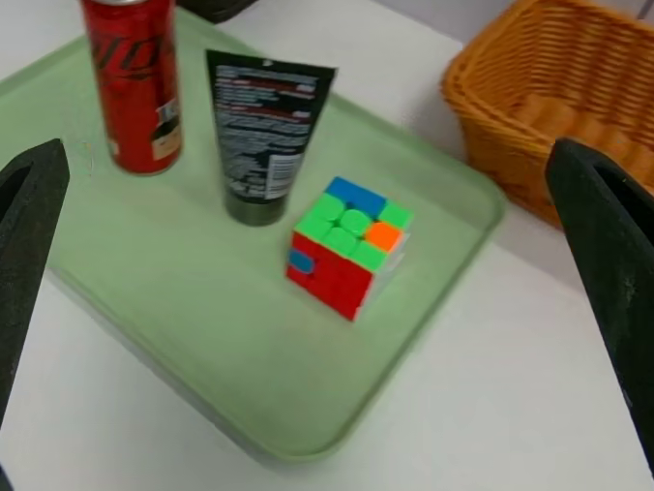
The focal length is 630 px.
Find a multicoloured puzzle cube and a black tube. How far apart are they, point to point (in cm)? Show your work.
Multicoloured puzzle cube: at (350, 233), depth ≈ 37.3 cm
Black tube: at (269, 93), depth ≈ 37.3 cm
Offset across the image ≈ 9.6 cm
Depth offset = 37.3 − 37.3 = 0.0 cm
Straight-line distance = √(offset across the image² + depth offset²) = √(9.6² + 0.0²) = 9.6 cm
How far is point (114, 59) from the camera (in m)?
0.390
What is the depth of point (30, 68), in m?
0.533
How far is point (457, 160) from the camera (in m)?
0.483
